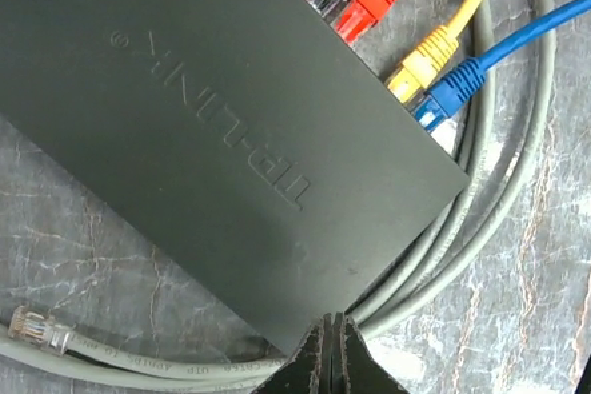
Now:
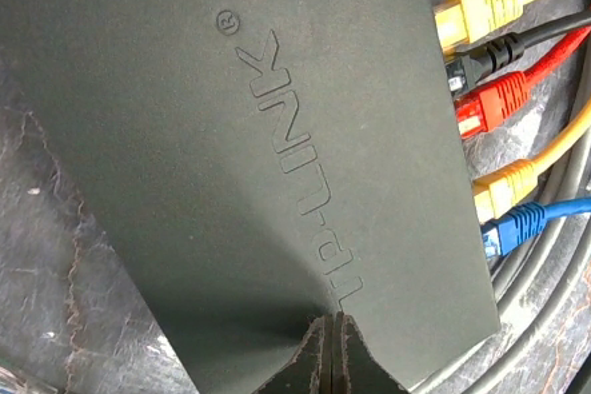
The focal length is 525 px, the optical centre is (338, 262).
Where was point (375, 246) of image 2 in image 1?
[334, 79]
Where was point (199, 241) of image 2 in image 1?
[192, 99]
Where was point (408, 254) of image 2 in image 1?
[367, 81]
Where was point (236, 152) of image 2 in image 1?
[199, 29]
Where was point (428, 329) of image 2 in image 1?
[412, 145]
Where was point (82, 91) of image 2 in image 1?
[89, 13]
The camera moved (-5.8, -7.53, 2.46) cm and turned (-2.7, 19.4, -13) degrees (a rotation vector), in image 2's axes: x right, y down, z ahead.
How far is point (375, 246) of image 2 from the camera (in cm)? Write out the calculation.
Same point in image 1: (334, 79)
Lens distortion: small
With the camera's turn undone = (334, 79) rotated by (2.7, -19.4, 13) degrees = (197, 24)
Disparity in y = 24 - 246 = -222 px
Pixels from centre = 24 - 262 = -238 px
Depth = (focal length * move down - pixels from centre * move ahead) / disparity = (525 * (-7.53) - (-238) * 2.46) / (-222) = (-3953.25 - (-585.48)) / (-222) = -3367.77 / (-222) = 15.2 cm
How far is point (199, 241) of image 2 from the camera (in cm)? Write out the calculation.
Same point in image 1: (192, 99)
Lens distortion: small
With the camera's turn undone = (192, 99) rotated by (2.7, -19.4, 13) degrees = (23, -14)
Disparity in y = -14 - 241 = -255 px
Pixels from centre = -14 - 262 = -276 px
Depth = (focal length * move down - pixels from centre * move ahead) / disparity = (525 * (-7.53) - (-276) * 2.46) / (-255) = (-3953.25 - (-678.96)) / (-255) = -3274.29 / (-255) = 12.8 cm
